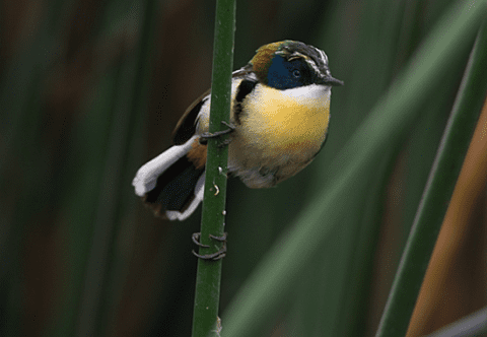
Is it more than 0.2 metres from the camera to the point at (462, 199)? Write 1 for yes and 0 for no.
1
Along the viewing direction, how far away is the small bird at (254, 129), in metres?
That's 0.295 metres.
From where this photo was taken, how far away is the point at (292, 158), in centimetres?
Close to 29.6 centimetres.
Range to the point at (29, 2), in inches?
It's roughly 15.7 inches from the lens.
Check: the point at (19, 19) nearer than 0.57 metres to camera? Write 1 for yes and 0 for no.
1
